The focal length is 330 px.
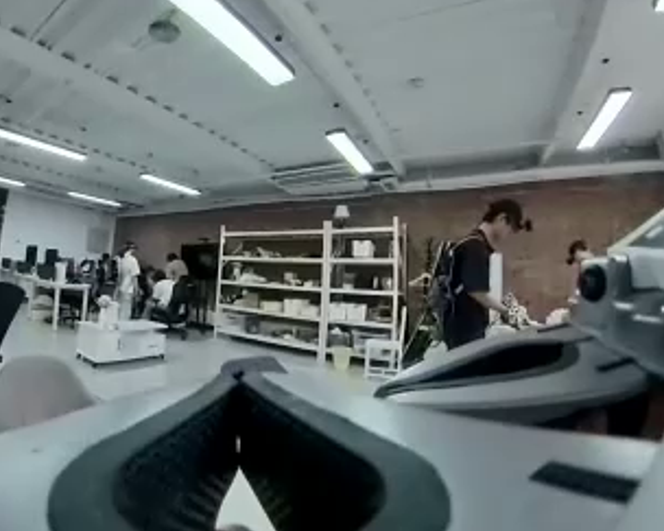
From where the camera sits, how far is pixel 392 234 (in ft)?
15.854

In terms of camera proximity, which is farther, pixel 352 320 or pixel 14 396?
pixel 352 320

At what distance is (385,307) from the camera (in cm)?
478.6

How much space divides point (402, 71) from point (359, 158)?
121.1cm

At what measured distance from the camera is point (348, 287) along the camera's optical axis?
196.01 inches

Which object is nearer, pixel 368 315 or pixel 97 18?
pixel 97 18

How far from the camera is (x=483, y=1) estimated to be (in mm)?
1857

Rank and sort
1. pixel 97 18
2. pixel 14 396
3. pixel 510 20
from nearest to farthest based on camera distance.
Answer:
1. pixel 14 396
2. pixel 97 18
3. pixel 510 20

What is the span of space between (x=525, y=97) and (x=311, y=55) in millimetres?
2278

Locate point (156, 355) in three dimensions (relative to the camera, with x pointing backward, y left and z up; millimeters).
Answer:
(-3574, 2045, -1156)

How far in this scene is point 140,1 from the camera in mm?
1530

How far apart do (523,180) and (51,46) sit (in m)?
5.766

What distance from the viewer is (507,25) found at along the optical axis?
6.802ft

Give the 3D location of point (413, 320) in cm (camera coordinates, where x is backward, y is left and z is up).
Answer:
(-467.7, -111.7, -74.1)

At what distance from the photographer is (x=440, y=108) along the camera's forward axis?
3337 millimetres

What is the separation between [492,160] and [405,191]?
4.430ft

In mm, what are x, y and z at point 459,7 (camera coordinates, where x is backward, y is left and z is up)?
(-1927, -1001, 1697)

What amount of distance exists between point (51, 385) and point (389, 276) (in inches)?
173.28

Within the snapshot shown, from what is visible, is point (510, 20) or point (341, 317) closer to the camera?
point (510, 20)

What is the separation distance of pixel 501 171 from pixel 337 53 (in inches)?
125.19

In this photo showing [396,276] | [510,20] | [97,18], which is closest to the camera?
[97,18]

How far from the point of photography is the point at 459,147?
14.222 ft

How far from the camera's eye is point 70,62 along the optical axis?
6.318 ft
